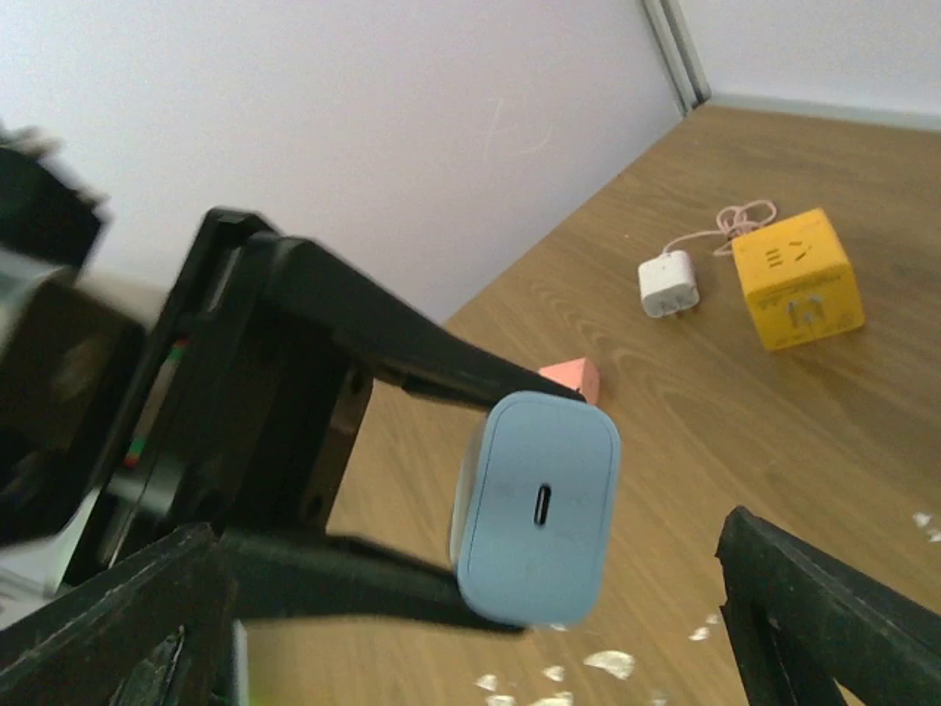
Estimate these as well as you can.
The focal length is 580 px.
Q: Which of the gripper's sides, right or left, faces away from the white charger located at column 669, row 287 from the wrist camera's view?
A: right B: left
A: B
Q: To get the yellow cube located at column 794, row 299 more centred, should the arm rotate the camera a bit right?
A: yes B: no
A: A
